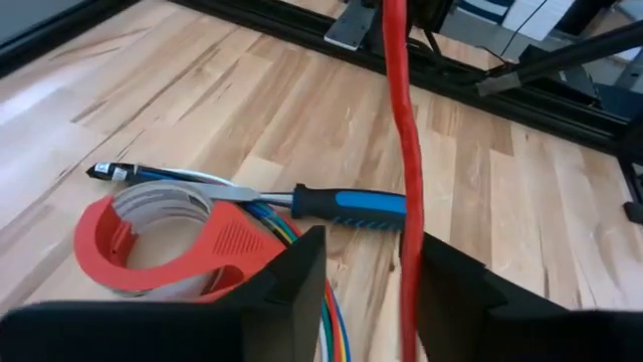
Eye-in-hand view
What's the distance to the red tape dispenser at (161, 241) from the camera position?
That's 0.264 meters.

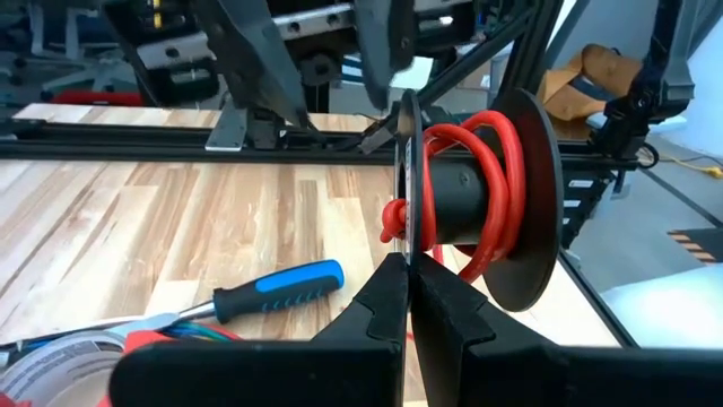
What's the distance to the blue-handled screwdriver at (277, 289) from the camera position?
That's 0.330 meters.

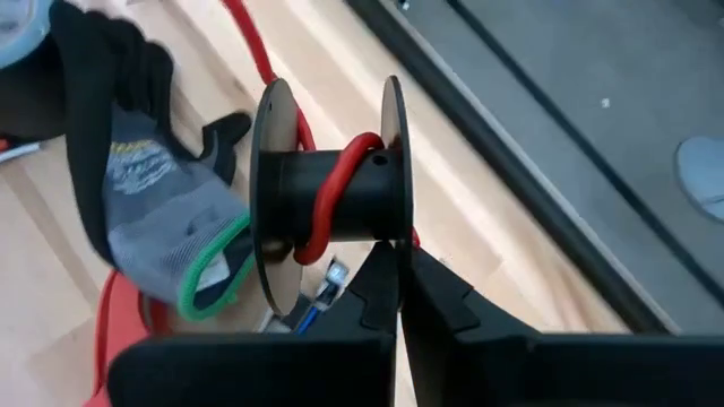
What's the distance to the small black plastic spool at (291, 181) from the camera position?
That's 0.112 meters.

